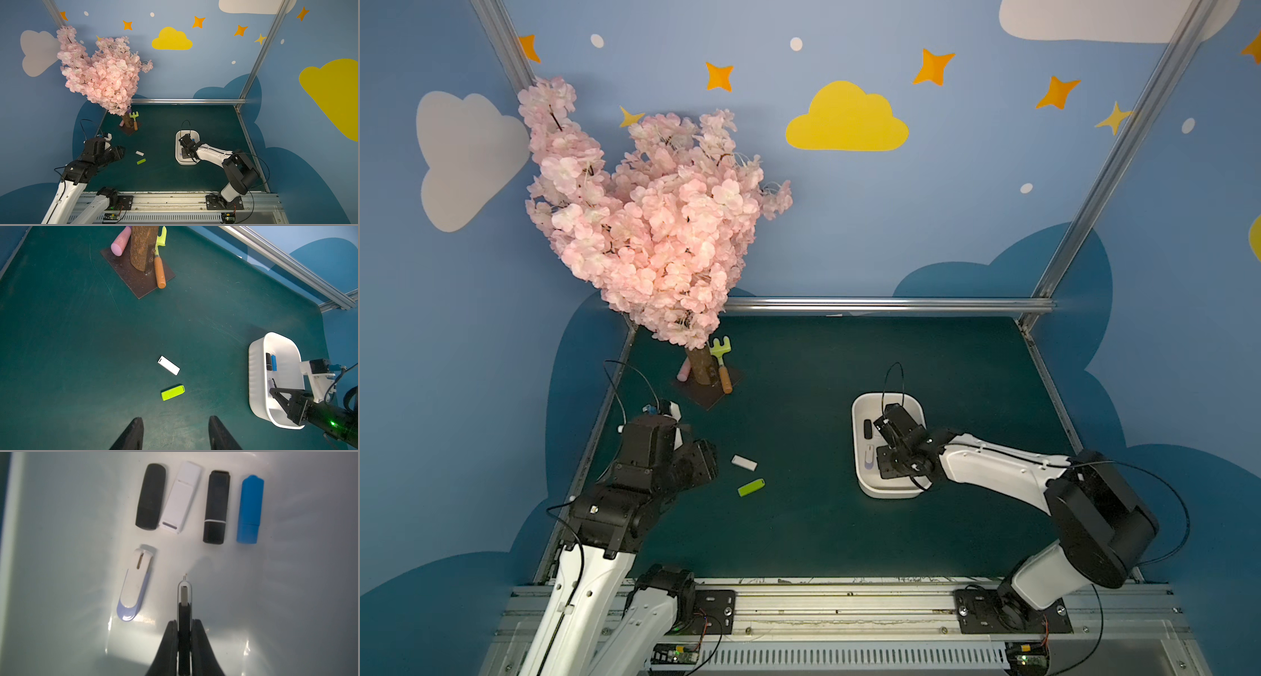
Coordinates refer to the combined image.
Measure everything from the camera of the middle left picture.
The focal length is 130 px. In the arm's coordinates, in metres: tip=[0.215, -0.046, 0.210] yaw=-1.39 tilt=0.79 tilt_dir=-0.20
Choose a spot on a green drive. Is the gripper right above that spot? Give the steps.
Green drive: at (173, 392)
Going straight down, the gripper lands at: (145, 389)
Offset right in the picture ≈ 0.063 m
Offset up in the picture ≈ -0.009 m
Picture right, in the arm's axes = (cos(yaw), sin(yaw)) = (cos(-1.39), sin(-1.39)) = (0.180, -0.984)
Picture up, in the arm's axes = (-sin(yaw), cos(yaw)) = (0.984, 0.180)
Move = offset right · picture right + offset up · picture up = 0.063 · (0.180, -0.984) + (-0.009) · (0.984, 0.180) = (0.002, -0.064) m
New position = tip + move = (0.215, -0.046) + (0.002, -0.064) = (0.217, -0.110) m
Distance to move = √(0.002² + (-0.064)²) = 0.064 m
Lined up (within 0.02 m)? 0.064 ≥ 0.02, so no
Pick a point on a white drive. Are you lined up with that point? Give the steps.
White drive: at (169, 365)
Going straight down, the gripper lands at: (145, 389)
Offset right in the picture ≈ 0.050 m
Offset up in the picture ≈ 0.050 m
Picture right, in the arm's axes = (cos(yaw), sin(yaw)) = (cos(-1.39), sin(-1.39)) = (0.180, -0.984)
Picture up, in the arm's axes = (-sin(yaw), cos(yaw)) = (0.984, 0.180)
Move = offset right · picture right + offset up · picture up = 0.050 · (0.180, -0.984) + 0.050 · (0.984, 0.180) = (0.058, -0.040) m
New position = tip + move = (0.215, -0.046) + (0.058, -0.040) = (0.273, -0.086) m
Distance to move = √(0.058² + (-0.040)²) = 0.070 m
Lined up (within 0.02 m)? 0.070 ≥ 0.02, so no
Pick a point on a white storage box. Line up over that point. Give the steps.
White storage box: at (253, 373)
Going straight down, the gripper lands at: (145, 389)
Offset right in the picture ≈ 0.308 m
Offset up in the picture ≈ 0.033 m
Picture right, in the arm's axes = (cos(yaw), sin(yaw)) = (cos(-1.39), sin(-1.39)) = (0.180, -0.984)
Picture up, in the arm's axes = (-sin(yaw), cos(yaw)) = (0.984, 0.180)
Move = offset right · picture right + offset up · picture up = 0.308 · (0.180, -0.984) + 0.033 · (0.984, 0.180) = (0.088, -0.297) m
New position = tip + move = (0.215, -0.046) + (0.088, -0.297) = (0.303, -0.343) m
Distance to move = √(0.088² + (-0.297)²) = 0.310 m
Already lined up (within 0.02 m)? 0.310 ≥ 0.02, so no
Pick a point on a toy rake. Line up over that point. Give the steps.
Toy rake: at (160, 271)
Going straight down, the gripper lands at: (145, 389)
Offset right in the picture ≈ 0.017 m
Offset up in the picture ≈ 0.271 m
Picture right, in the arm's axes = (cos(yaw), sin(yaw)) = (cos(-1.39), sin(-1.39)) = (0.180, -0.984)
Picture up, in the arm's axes = (-sin(yaw), cos(yaw)) = (0.984, 0.180)
Move = offset right · picture right + offset up · picture up = 0.017 · (0.180, -0.984) + 0.271 · (0.984, 0.180) = (0.270, 0.032) m
New position = tip + move = (0.215, -0.046) + (0.270, 0.032) = (0.485, -0.014) m
Distance to move = √(0.270² + 0.032²) = 0.272 m
Already lined up (within 0.02 m)? 0.272 ≥ 0.02, so no
